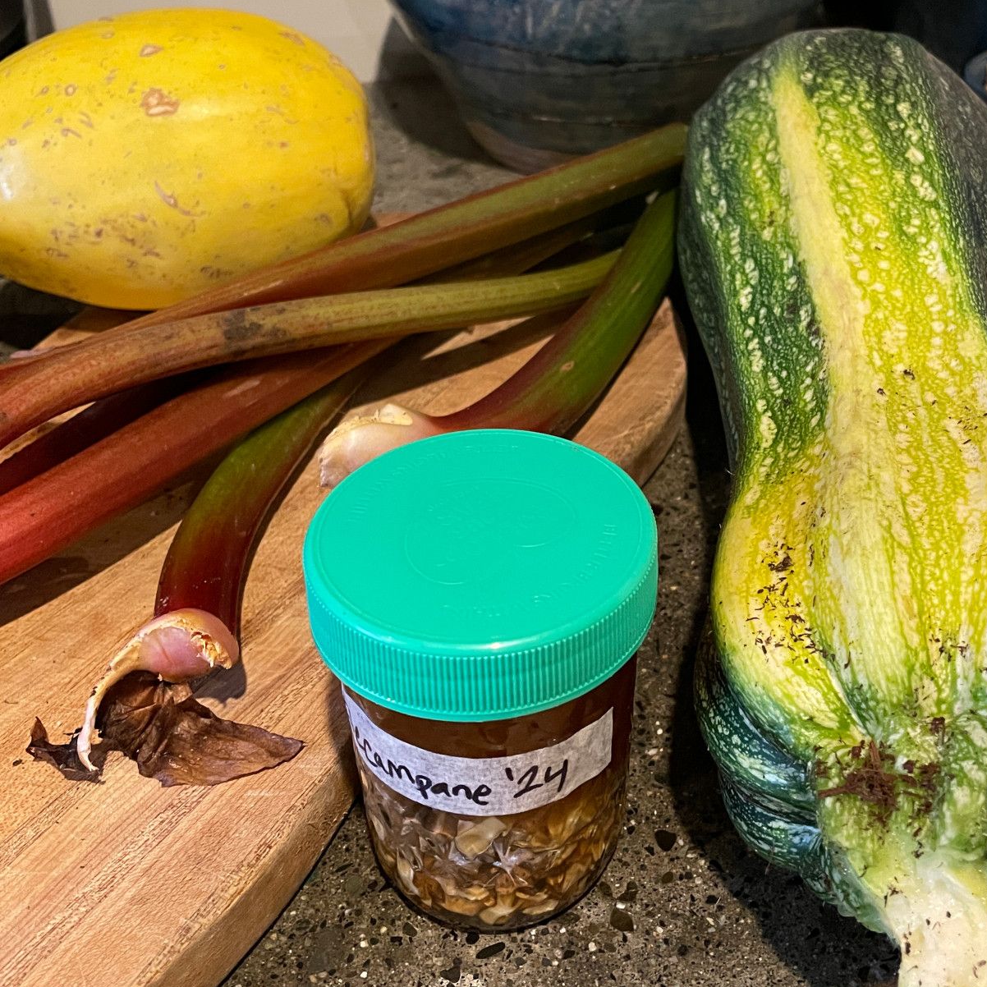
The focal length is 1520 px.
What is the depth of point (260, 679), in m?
0.358
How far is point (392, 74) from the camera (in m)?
0.693
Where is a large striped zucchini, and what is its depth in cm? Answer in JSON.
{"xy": [910, 539], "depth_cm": 31.7}
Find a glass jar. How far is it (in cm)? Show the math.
Position in the image: (486, 662)
Edges: (476, 430), (496, 928)
Apparent size = sqrt((496 - 476)^2 + (928 - 430)^2) = 498 px
Actual size ≈ 10.0 cm
Depth = focal length * actual size / apparent size = 1520 * 10.0 / 498 = 30.5 cm
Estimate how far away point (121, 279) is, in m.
0.448
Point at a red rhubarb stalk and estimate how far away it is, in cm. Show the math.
Position in the image: (443, 230)
Edges: (5, 373), (680, 156)
Apparent size = sqrt((680 - 5)^2 + (373 - 156)^2) = 709 px
Actual size ≈ 21.9 cm
Depth = focal length * actual size / apparent size = 1520 * 21.9 / 709 = 47.0 cm
